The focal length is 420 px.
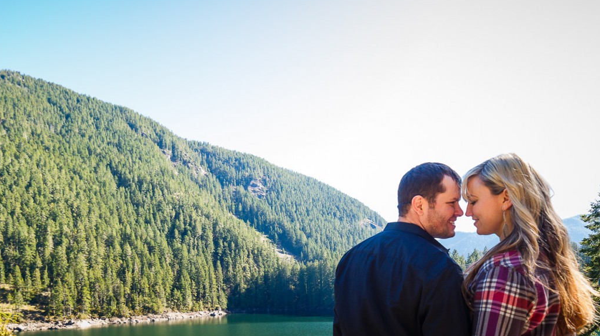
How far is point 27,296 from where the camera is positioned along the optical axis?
75305 mm

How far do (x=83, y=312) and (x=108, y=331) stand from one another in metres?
12.6

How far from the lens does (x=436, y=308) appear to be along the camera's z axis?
7.85 ft

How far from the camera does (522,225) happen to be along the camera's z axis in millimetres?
2486

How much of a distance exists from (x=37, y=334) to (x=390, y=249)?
75964 mm

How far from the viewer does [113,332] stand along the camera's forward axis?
65370mm

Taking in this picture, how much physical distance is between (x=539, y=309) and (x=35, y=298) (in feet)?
303

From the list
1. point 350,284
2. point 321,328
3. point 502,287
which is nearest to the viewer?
point 502,287

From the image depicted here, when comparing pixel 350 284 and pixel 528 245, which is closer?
pixel 528 245

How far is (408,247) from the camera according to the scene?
268 centimetres

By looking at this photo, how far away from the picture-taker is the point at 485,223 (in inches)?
112

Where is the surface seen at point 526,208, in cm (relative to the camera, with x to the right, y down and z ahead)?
(138, 25, 255)

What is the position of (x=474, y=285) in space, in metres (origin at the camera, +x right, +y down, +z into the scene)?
(1.02, 0.69, 2.46)

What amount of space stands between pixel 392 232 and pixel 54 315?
8649 cm

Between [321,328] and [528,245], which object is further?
[321,328]

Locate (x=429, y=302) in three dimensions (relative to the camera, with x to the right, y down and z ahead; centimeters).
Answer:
(75, 78, 243)

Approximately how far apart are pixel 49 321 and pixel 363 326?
280ft

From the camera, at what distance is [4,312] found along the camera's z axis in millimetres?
9922

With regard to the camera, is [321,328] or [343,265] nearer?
[343,265]

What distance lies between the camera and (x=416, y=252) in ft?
8.59

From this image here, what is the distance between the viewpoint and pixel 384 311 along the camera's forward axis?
260 cm

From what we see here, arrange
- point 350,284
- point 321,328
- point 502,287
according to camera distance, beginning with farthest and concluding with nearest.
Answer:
point 321,328 > point 350,284 > point 502,287

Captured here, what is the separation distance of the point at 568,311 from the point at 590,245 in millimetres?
15610
